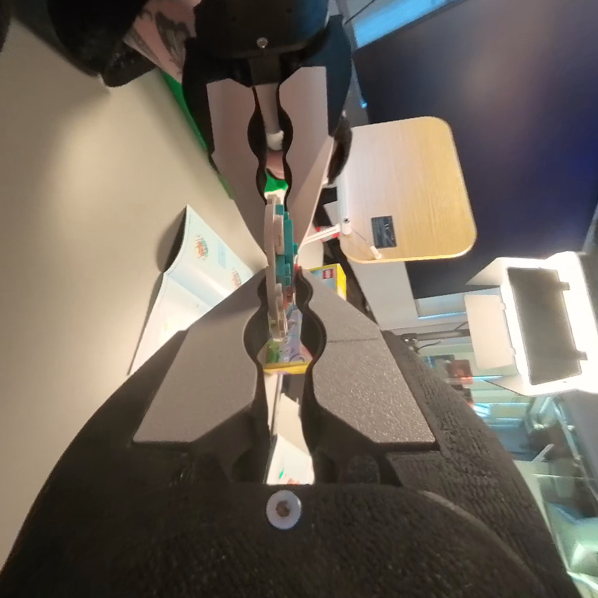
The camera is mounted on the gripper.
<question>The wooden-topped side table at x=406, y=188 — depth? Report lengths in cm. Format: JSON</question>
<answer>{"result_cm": 60.6}</answer>
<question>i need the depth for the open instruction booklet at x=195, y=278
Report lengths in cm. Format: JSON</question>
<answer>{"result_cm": 39.3}</answer>
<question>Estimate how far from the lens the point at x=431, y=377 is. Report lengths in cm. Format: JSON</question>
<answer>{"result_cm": 8.1}</answer>
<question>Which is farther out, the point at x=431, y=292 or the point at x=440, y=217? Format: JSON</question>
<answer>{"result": "point at x=431, y=292"}</answer>
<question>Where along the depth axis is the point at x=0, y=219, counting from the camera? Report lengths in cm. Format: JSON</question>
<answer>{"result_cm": 22.5}</answer>
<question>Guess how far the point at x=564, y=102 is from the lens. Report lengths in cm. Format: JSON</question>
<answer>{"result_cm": 127.9}</answer>
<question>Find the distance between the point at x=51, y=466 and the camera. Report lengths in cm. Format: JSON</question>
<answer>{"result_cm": 23.0}</answer>
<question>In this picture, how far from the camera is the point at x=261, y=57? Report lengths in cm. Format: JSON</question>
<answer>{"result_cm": 16.1}</answer>
